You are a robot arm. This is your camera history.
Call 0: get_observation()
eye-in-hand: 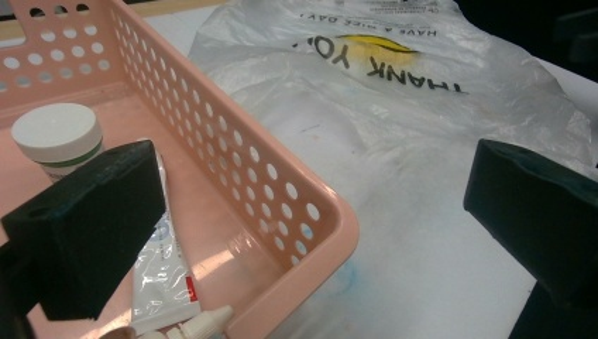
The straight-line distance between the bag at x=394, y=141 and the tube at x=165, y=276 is 22 cm.
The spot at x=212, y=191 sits 22 cm from the camera.
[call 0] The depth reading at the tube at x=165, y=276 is 17 cm.
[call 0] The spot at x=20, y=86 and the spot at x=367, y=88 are 32 cm apart.
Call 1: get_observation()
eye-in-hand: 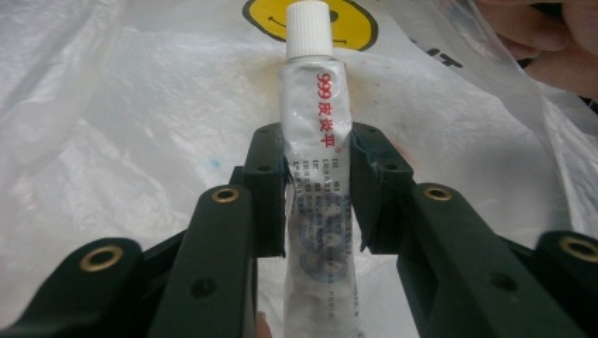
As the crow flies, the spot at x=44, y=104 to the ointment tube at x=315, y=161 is 26 cm.
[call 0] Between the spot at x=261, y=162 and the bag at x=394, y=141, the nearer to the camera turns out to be the spot at x=261, y=162.
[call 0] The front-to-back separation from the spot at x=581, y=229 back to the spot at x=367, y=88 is 29 cm.
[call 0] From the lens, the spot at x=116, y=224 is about 6 cm away.
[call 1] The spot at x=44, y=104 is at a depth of 24 cm.
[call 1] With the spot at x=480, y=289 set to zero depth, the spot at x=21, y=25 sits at 25 cm.
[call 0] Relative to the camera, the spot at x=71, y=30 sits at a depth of 25 cm.
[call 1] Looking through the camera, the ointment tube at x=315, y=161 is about 9 cm away.
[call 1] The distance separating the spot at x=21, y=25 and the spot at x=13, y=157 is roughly 18 cm.
